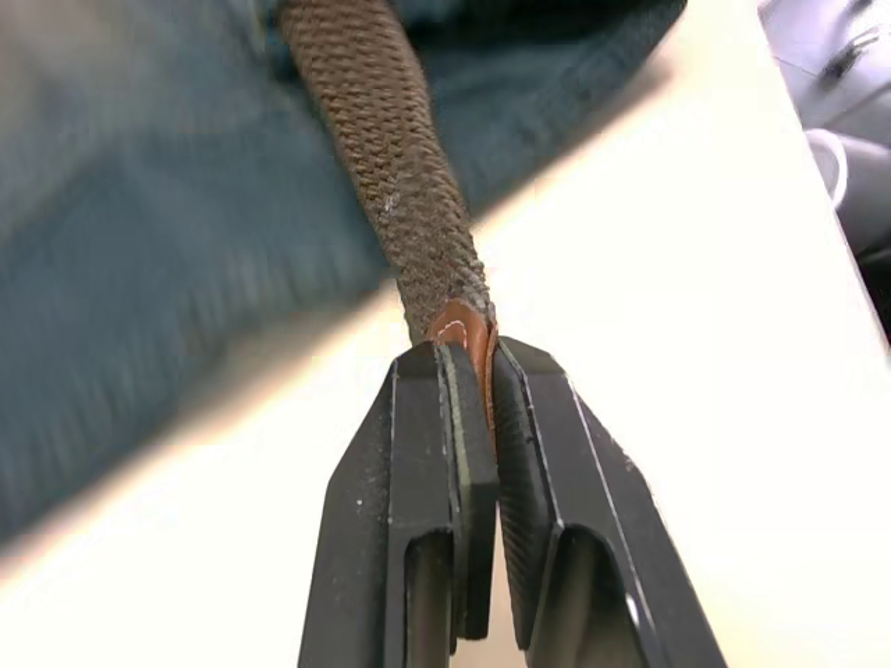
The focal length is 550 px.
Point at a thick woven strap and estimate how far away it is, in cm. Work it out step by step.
Location: (354, 56)
Opposite edges: (354, 181), (439, 145)
Size in the image = √((439 − 354)² + (181 − 145)²) = 92 px
Real size ≈ 2.5 cm
Depth = focal length × real size / size in the image = 550 × 2.5 / 92 = 14.9 cm
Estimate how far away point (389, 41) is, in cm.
15.6
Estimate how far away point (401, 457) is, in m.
0.06
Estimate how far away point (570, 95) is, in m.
0.23
